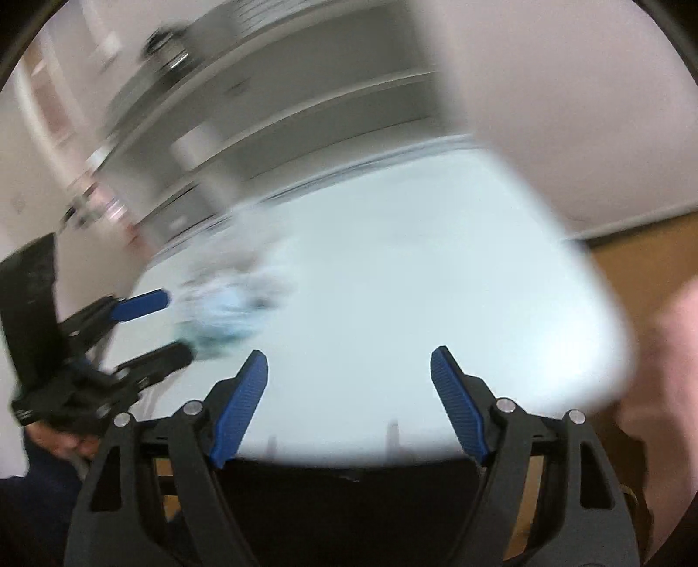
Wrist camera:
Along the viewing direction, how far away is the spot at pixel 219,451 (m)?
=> Estimated at 0.058 m.
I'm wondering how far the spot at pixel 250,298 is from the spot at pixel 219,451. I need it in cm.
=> They're about 25.5 cm apart.
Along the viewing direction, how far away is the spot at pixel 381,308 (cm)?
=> I'd estimate 22.6 cm.
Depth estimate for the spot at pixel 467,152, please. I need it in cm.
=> Estimated at 33.9 cm.
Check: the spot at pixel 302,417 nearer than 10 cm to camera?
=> Nope.
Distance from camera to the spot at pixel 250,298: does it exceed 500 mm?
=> Nope.
